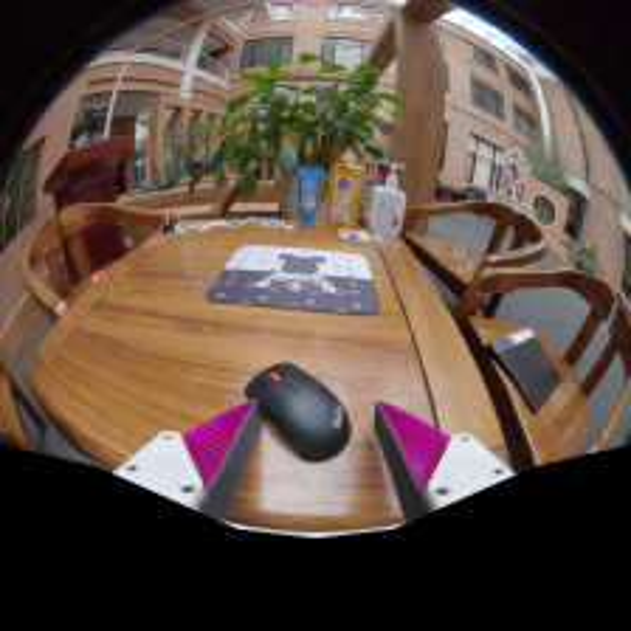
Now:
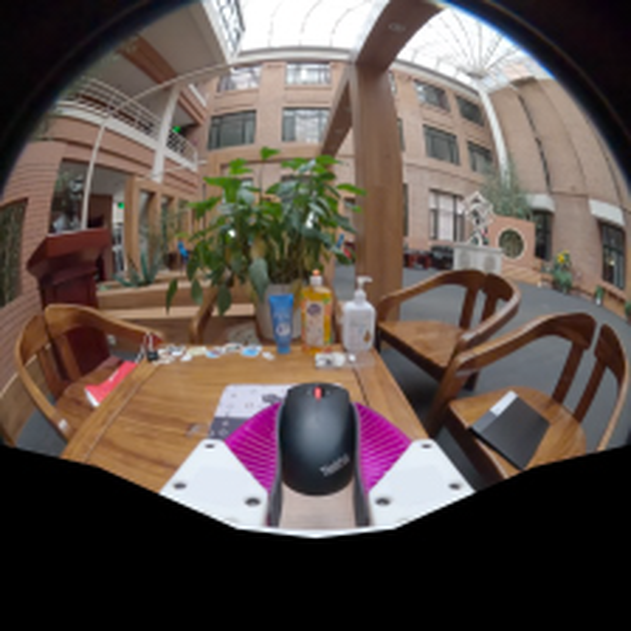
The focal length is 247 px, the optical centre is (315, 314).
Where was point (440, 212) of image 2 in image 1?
[479, 158]
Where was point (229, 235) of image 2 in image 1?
[260, 129]
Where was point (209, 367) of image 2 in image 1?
[226, 233]
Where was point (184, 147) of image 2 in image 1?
[215, 67]
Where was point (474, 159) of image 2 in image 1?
[519, 121]
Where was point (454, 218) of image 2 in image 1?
[492, 167]
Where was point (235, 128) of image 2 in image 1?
[270, 50]
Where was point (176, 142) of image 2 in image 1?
[206, 63]
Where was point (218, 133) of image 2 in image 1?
[252, 55]
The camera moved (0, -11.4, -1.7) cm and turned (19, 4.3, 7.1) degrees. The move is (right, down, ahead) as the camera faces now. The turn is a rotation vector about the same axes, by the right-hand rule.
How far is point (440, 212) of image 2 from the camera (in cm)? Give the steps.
In image 1: (479, 158)
Lens distortion: too large to triangulate
Estimated depth ≈ 657.6 cm
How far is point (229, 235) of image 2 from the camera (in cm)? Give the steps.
In image 1: (260, 129)
Lens distortion: too large to triangulate
Estimated depth ≈ 99.9 cm
